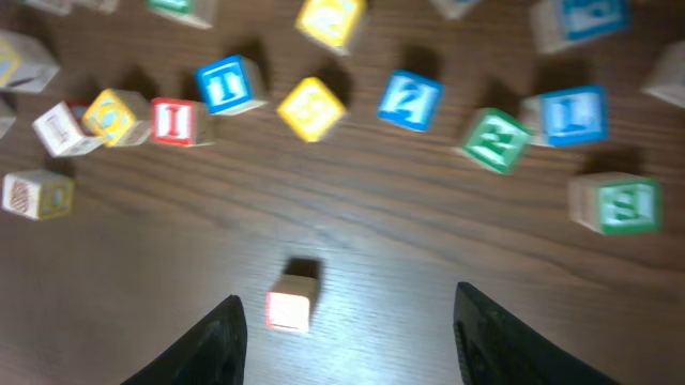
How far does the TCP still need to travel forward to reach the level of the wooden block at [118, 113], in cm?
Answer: Approx. 16.4 cm.
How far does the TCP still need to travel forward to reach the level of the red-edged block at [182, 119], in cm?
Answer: Approx. 15.7 cm.
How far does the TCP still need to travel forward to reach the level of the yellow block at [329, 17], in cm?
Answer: Approx. 15.7 cm.
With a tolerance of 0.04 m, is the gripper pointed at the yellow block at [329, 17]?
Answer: No.
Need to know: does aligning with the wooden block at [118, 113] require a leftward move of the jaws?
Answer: Yes.
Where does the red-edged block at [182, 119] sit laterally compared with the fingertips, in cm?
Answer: Probably 10.5 cm left.
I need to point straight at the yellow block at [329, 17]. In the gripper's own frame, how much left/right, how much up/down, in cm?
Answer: The sideways and vertical offset from the gripper's axis to the yellow block at [329, 17] is 0.7 cm left and 7.9 cm up.
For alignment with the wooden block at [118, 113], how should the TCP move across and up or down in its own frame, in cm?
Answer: The gripper should go 15.2 cm left and 2.1 cm up.
